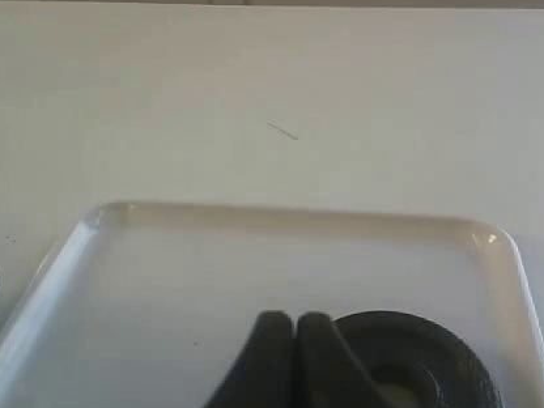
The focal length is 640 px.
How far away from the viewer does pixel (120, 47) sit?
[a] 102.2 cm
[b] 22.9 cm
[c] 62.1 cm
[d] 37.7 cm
c
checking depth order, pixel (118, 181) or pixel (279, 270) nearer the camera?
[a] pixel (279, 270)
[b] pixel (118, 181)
a
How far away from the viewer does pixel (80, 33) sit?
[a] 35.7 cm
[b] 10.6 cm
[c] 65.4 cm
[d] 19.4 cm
c
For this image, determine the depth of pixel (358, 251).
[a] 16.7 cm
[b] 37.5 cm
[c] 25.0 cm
b
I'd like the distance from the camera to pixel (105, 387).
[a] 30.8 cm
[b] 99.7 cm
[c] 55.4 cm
a
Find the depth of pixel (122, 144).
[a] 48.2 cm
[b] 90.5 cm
a
